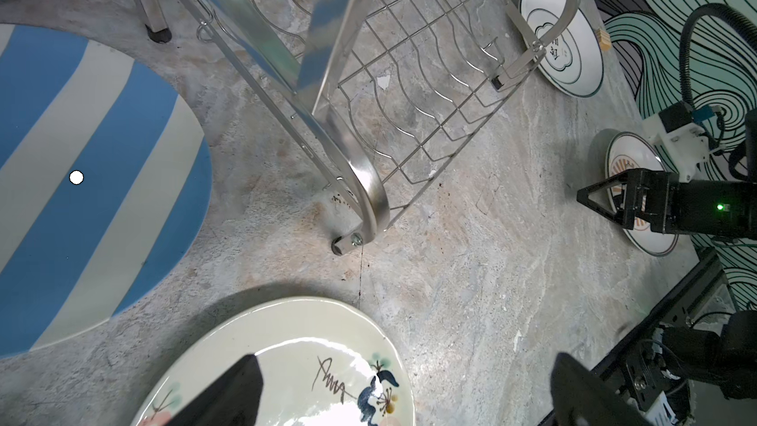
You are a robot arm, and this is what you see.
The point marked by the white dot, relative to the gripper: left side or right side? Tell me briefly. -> Left, I think.
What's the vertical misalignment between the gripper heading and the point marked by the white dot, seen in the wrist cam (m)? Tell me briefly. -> I'd say 0.004 metres up.
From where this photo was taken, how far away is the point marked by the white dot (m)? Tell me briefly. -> It's roughly 0.207 metres from the lens.
